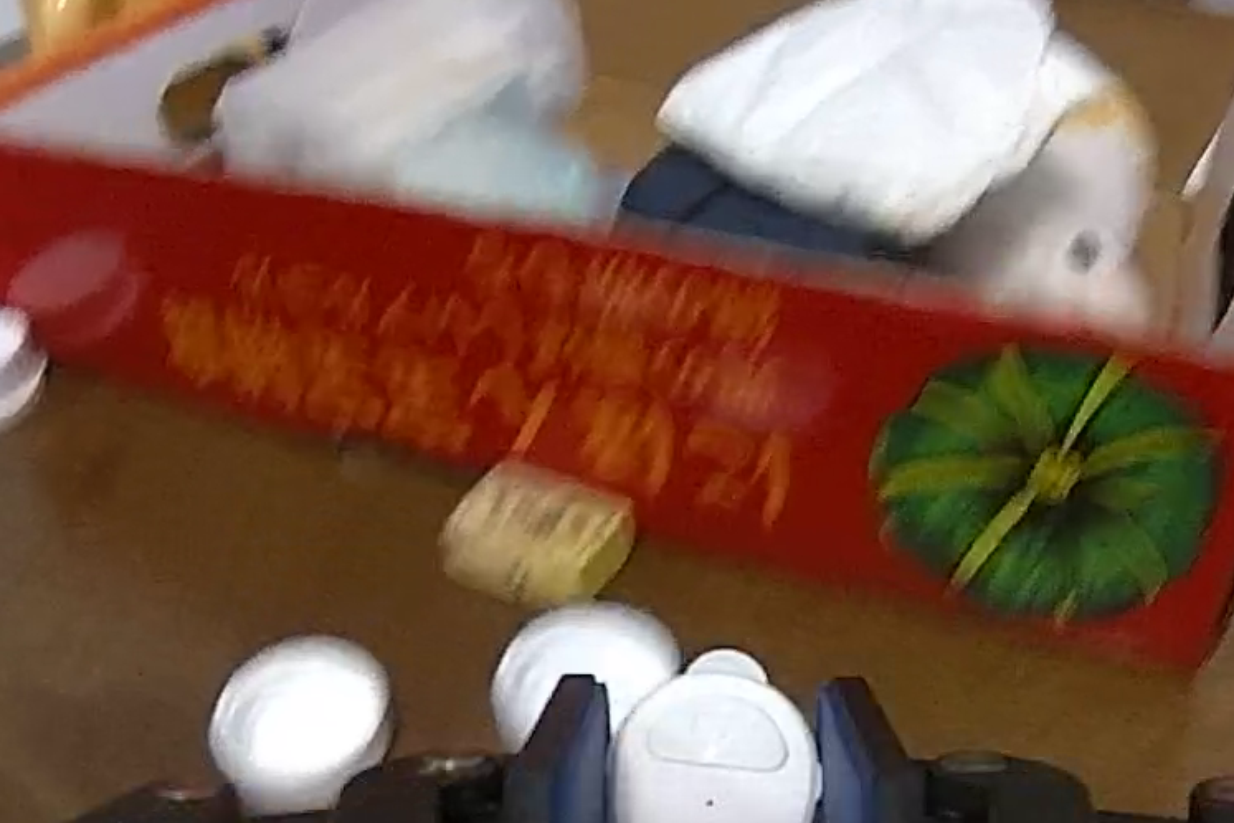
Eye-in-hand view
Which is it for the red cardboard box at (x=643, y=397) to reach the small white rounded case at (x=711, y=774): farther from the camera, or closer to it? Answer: Closer
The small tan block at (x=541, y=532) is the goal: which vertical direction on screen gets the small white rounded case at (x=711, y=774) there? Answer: Up
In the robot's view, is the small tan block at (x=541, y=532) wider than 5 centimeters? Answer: No
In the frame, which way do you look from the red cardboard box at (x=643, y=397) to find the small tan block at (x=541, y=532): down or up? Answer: Down
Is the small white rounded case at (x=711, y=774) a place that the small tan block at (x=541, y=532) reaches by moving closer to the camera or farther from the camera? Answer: Closer
